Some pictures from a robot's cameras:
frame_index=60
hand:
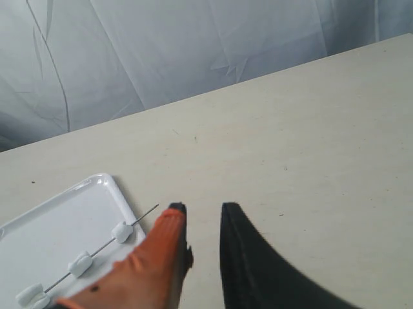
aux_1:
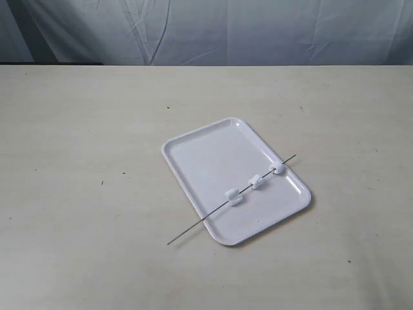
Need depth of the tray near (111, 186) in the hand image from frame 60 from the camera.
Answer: Depth: 47.8 cm.
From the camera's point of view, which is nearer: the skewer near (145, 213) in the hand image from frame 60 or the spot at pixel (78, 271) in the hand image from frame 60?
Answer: The spot at pixel (78, 271) in the hand image from frame 60 is nearer.
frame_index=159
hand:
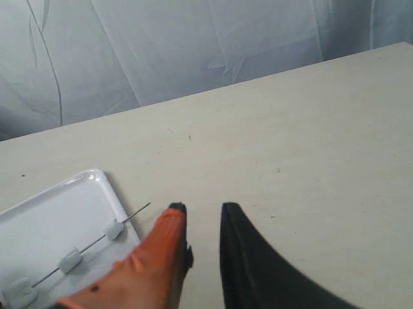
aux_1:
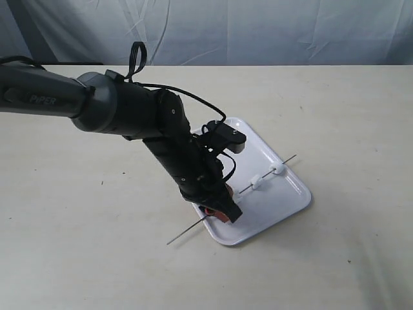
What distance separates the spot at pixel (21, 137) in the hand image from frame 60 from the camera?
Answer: That's 90.2 cm.
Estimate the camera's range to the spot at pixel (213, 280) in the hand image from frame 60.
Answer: About 30.7 cm from the camera.
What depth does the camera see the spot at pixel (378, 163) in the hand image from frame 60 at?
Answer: Somewhere near 36.4 cm.
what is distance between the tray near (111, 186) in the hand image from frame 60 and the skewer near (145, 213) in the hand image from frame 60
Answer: Looks like 9.0 cm.
